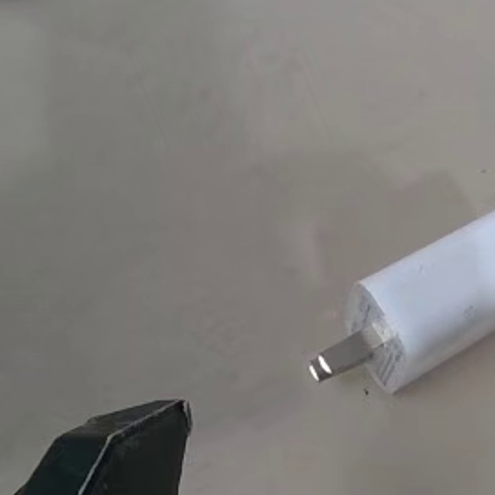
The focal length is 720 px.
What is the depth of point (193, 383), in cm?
19.6
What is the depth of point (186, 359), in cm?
19.8
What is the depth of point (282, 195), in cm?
21.7
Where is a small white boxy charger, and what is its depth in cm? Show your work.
Location: (435, 303)
Endpoints: (399, 260), (456, 352)
Size in the image = √((456 − 399)² + (352 − 260)²) = 108 px
True size ≈ 2.8 cm
Distance from the camera = focal length × true size / size in the image = 720 × 2.8 / 108 = 18.7 cm
